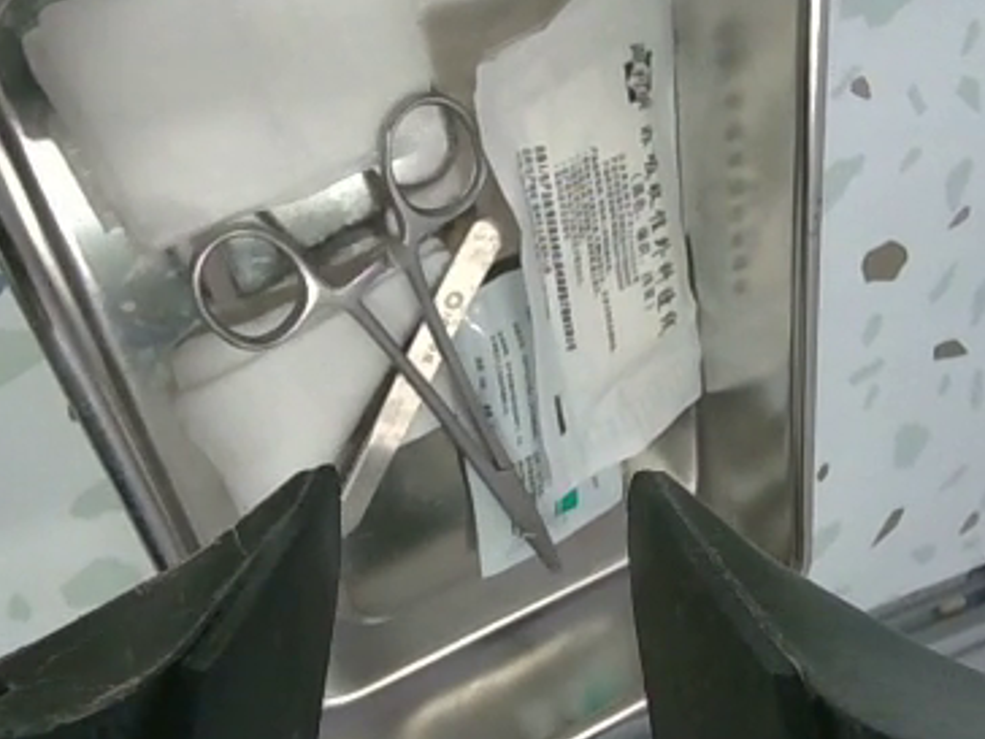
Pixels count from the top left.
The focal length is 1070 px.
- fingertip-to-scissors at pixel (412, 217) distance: 10.0 cm
